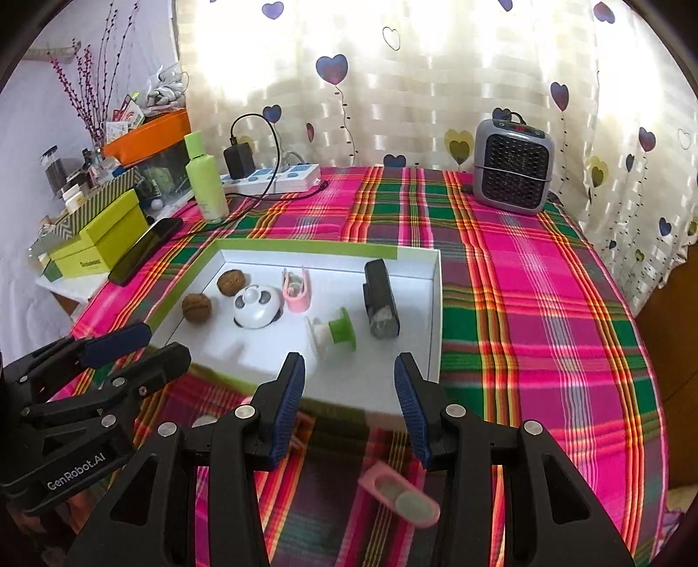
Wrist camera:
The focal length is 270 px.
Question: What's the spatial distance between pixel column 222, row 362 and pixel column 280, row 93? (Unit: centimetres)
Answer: 54 centimetres

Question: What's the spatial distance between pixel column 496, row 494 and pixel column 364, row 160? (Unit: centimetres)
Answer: 55 centimetres

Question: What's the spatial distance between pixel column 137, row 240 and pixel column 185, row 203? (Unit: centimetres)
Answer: 15 centimetres

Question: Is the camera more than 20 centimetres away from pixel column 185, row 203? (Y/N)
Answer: Y

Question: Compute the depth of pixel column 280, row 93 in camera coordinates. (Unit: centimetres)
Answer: 44 centimetres

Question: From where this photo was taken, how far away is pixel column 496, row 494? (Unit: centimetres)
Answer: 11 centimetres

